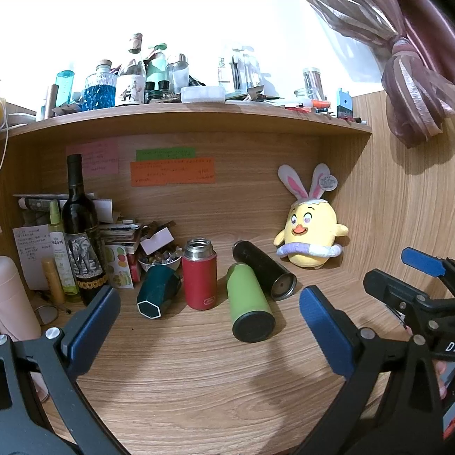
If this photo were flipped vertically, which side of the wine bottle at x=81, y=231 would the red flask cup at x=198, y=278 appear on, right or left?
Right
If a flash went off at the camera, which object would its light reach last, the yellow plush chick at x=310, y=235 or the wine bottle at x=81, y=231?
The yellow plush chick
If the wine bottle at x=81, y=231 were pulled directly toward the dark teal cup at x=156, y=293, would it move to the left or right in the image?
Right
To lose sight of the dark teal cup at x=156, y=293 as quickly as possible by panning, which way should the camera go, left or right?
Right
